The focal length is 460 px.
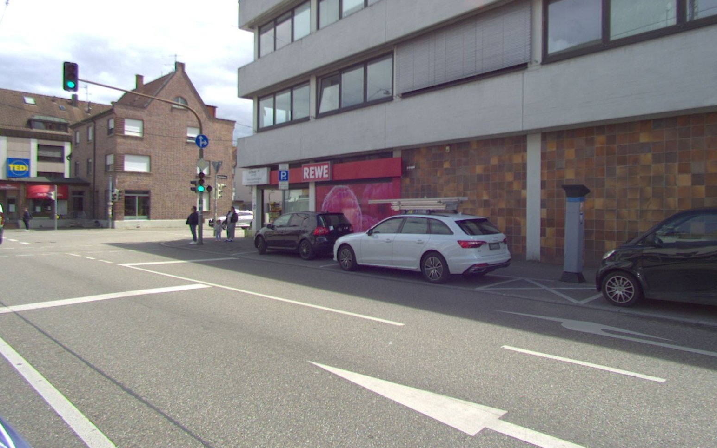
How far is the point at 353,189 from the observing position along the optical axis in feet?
60.2

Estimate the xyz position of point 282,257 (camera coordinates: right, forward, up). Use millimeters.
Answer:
(-2411, 14926, -1020)

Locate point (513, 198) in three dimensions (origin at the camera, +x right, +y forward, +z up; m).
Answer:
(4.37, 12.92, 0.71)

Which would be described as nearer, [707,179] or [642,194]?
[707,179]

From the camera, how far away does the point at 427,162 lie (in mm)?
15282

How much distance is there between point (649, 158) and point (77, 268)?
46.3 feet

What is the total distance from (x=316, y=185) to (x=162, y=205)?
2607 centimetres

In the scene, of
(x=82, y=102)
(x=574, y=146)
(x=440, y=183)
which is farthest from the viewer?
(x=82, y=102)

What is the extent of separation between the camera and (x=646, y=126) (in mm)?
10327

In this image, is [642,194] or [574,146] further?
[574,146]

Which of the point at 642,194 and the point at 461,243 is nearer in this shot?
the point at 461,243

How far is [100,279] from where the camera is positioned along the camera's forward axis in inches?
397

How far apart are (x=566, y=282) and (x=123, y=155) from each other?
3843 centimetres

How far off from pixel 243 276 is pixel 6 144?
55.0 metres

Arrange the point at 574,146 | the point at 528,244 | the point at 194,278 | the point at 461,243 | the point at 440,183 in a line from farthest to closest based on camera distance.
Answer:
the point at 440,183
the point at 528,244
the point at 574,146
the point at 194,278
the point at 461,243

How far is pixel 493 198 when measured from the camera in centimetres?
1341

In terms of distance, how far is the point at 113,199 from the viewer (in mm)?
37345

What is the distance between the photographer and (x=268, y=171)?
22.5 meters

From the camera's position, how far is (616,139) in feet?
35.5

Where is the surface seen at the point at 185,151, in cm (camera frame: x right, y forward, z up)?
(-1575, 4249, 645)

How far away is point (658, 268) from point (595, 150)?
5.07 metres

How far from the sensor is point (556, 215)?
39.3 feet

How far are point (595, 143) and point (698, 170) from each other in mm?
2229
